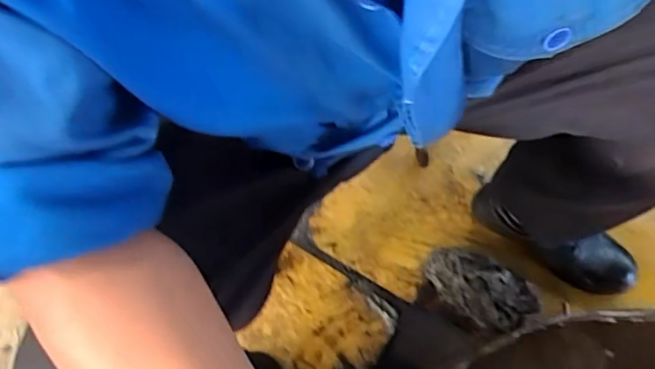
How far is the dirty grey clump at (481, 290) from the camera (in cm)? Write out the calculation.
Endpoints: (425, 261), (525, 323)
True size ≈ 19.2 cm
Size in the image = √((525 − 425)² + (323 − 261)²) = 118 px
Focal length ≈ 530 px
Distance = focal length × true size ÷ size in the image = 530 × 19.2 ÷ 118 = 86.2 cm
